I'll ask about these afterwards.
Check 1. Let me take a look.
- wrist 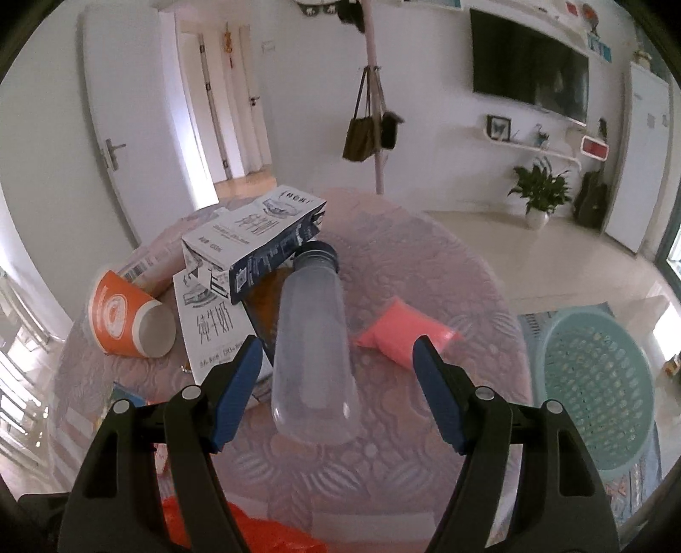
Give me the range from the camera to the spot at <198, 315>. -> ~178 mm
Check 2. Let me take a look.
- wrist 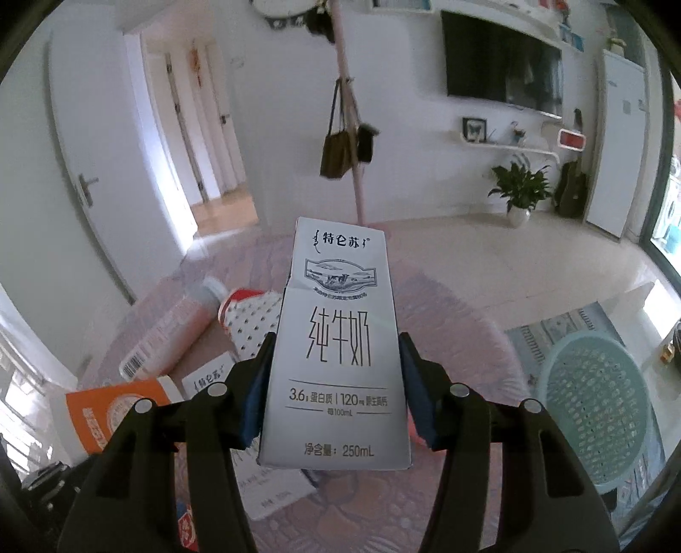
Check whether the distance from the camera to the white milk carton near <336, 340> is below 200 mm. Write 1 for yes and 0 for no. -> 1
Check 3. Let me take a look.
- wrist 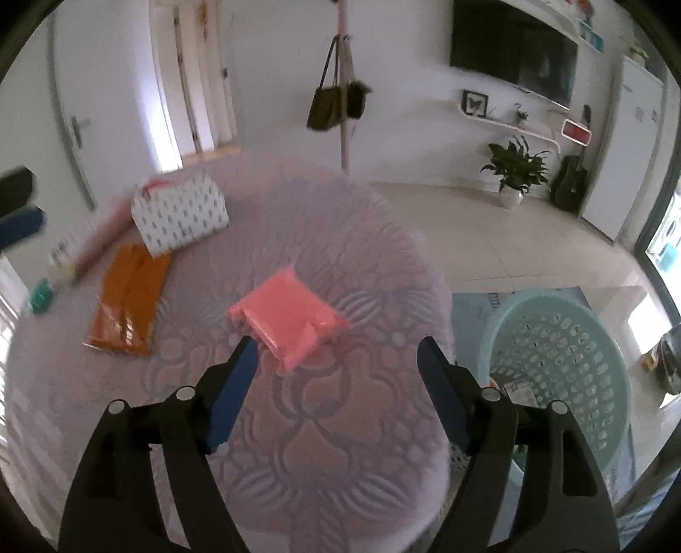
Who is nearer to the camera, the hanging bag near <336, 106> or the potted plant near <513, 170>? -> the hanging bag
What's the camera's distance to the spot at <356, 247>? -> ~203 mm
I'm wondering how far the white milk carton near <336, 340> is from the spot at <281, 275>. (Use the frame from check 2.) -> ~255 mm
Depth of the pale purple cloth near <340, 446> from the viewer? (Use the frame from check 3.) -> ~111 mm
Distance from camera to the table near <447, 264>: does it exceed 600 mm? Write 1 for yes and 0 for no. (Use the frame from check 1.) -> 0
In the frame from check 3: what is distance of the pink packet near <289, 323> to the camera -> ~138 mm
